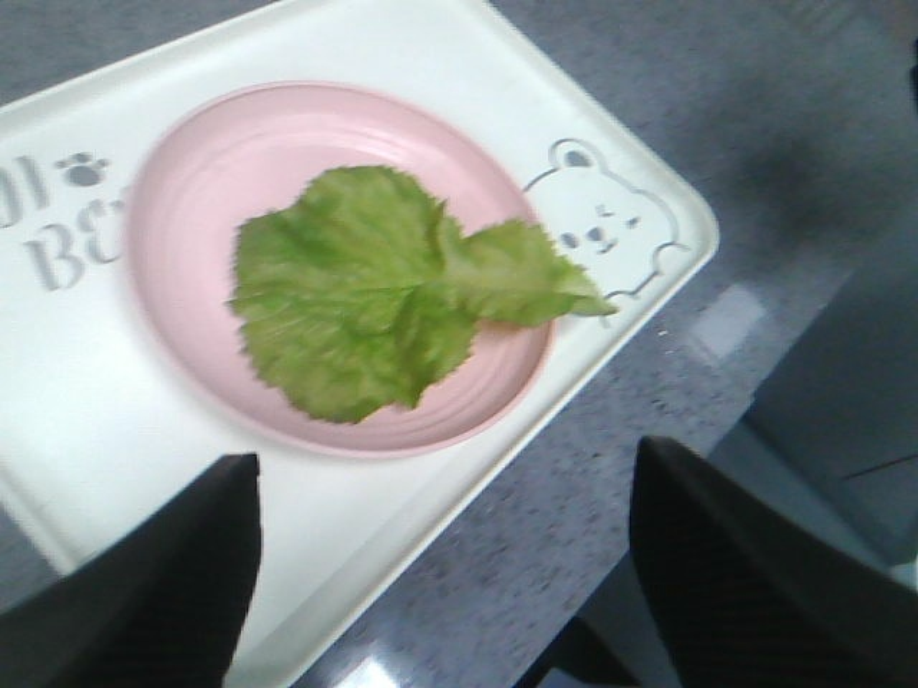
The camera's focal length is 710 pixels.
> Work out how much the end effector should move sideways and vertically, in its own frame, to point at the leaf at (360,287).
left: 0.033 m, down: 0.035 m
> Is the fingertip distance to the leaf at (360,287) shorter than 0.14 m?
no
